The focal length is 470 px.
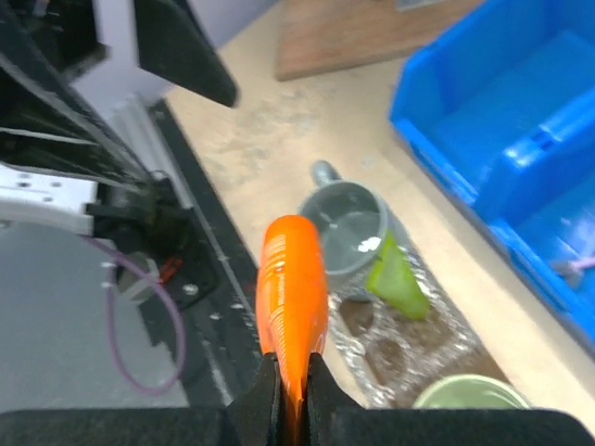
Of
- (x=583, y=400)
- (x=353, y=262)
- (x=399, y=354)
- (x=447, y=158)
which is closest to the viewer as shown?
(x=399, y=354)

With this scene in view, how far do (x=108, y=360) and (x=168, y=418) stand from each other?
2.096 ft

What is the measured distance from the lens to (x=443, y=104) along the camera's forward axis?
1.727ft

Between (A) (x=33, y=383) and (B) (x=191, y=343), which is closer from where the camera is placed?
(B) (x=191, y=343)

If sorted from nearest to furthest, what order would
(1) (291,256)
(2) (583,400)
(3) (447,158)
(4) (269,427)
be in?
1. (4) (269,427)
2. (1) (291,256)
3. (2) (583,400)
4. (3) (447,158)

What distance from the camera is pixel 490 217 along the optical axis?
423mm

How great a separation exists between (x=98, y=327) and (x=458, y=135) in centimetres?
52.0

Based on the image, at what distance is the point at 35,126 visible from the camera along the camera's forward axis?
22.9 centimetres

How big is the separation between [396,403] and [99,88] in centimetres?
66.8

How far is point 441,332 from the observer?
0.359 metres

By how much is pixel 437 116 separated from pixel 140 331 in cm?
44.7

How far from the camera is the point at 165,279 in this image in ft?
2.005

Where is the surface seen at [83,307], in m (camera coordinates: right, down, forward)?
(-0.300, 0.119, 0.656)

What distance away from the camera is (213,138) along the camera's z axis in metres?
0.690

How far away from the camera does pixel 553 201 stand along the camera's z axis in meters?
0.463

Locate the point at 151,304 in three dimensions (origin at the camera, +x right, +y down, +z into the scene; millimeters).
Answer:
(-190, 106, 611)

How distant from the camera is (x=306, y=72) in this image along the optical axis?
25.79 inches

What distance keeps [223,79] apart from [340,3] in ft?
1.463

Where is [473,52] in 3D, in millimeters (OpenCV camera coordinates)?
(181, -175, 486)

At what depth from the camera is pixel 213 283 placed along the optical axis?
585 mm

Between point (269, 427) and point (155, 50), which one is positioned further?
point (155, 50)

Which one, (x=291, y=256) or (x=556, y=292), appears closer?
(x=291, y=256)
